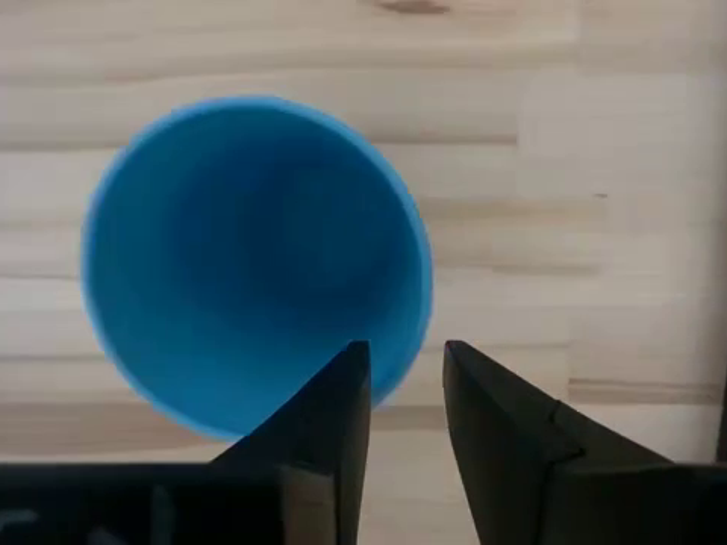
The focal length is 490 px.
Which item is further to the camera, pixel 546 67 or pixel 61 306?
pixel 61 306

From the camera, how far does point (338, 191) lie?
8.46 inches

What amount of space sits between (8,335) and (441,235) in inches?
8.41

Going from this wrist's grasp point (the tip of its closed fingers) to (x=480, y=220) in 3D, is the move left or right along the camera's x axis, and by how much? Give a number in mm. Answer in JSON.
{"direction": "right", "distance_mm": 39}

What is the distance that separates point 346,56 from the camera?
0.206m

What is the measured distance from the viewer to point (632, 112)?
201 mm

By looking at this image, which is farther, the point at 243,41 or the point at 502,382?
the point at 243,41

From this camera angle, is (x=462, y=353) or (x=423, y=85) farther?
(x=423, y=85)

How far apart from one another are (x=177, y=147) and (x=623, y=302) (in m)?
0.190

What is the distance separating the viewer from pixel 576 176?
0.206 meters

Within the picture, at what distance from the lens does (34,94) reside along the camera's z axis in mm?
219

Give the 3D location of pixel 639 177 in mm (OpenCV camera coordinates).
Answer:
(116, -40, 204)

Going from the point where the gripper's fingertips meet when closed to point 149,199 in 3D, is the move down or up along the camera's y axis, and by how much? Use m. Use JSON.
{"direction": "up", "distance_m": 0.038}

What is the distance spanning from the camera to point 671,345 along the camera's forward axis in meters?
0.215

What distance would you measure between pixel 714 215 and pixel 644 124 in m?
0.049

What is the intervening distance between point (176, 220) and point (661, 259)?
0.638 feet

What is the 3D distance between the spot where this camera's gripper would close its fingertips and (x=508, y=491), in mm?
40

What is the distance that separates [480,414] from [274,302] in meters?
0.135

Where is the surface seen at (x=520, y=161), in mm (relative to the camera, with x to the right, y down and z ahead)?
(66, -47, 207)

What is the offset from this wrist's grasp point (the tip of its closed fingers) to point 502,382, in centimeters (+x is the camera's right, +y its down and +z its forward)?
(1.2, -0.1, -2.5)

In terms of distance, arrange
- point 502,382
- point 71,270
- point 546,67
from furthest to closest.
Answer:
point 71,270 > point 546,67 > point 502,382

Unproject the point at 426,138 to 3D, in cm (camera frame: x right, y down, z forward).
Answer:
(2.7, -5.7, 20.9)

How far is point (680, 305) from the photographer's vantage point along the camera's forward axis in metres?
0.211

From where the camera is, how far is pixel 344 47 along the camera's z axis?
0.206 m

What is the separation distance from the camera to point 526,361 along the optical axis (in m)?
0.221

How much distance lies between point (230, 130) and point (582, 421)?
0.340 ft

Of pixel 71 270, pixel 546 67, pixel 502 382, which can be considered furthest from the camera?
pixel 71 270
